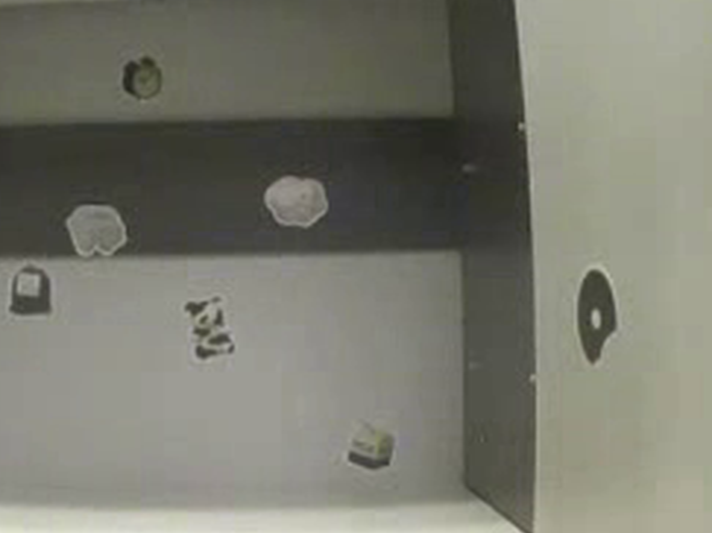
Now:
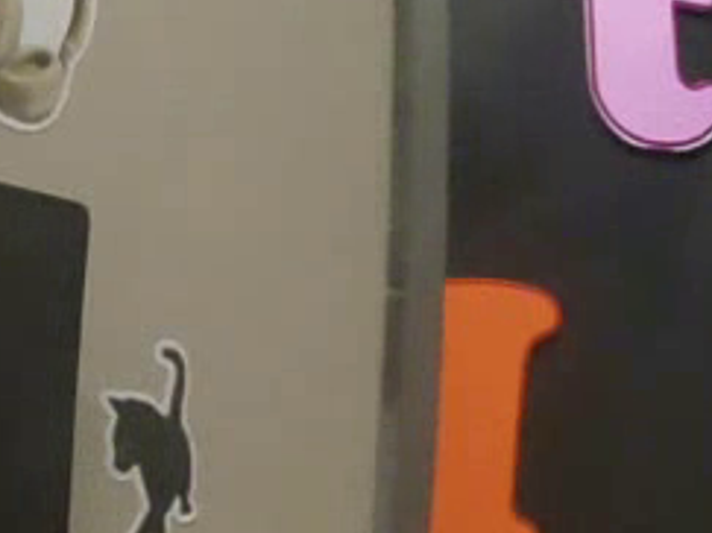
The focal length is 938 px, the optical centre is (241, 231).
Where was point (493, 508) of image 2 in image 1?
hidden
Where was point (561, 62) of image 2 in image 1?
out of view
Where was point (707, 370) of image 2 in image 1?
out of view
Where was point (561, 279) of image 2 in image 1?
hidden
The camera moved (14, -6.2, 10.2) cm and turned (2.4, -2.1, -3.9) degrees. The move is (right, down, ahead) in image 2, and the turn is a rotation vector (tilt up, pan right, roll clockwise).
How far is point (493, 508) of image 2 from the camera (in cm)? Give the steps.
Same point in image 1: hidden, so can't triangulate
Estimated depth ≈ 70.9 cm
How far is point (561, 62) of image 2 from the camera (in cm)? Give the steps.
Same point in image 1: out of view, so can't triangulate
Estimated depth ≈ 77.6 cm
